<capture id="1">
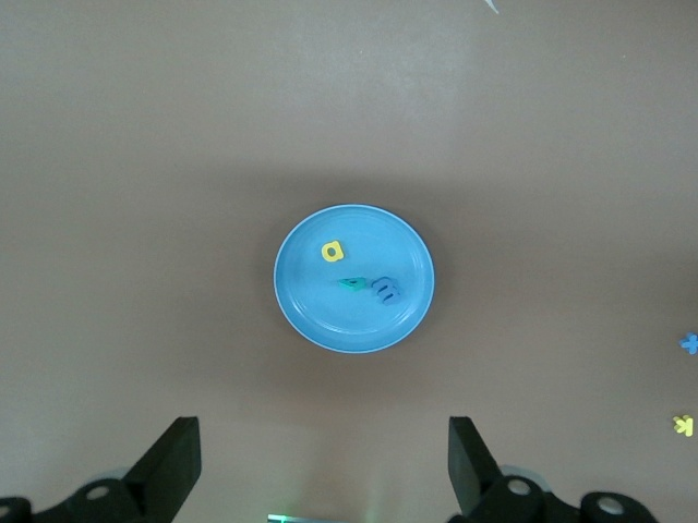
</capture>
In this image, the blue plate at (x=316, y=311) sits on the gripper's left.
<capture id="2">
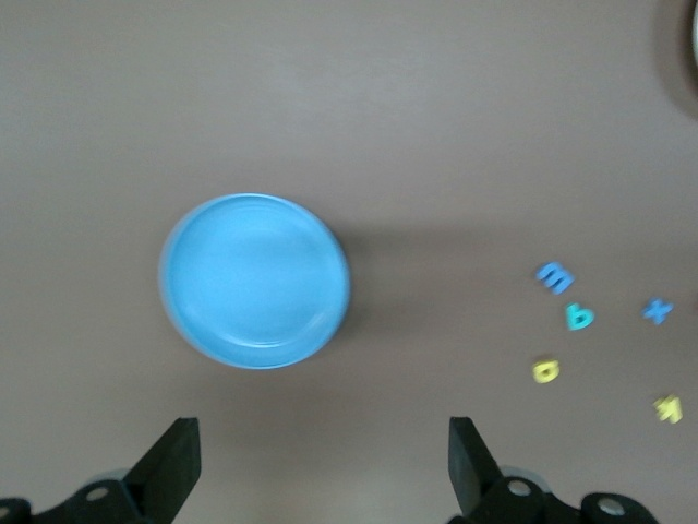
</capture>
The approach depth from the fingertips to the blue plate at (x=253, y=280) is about 12 inches.
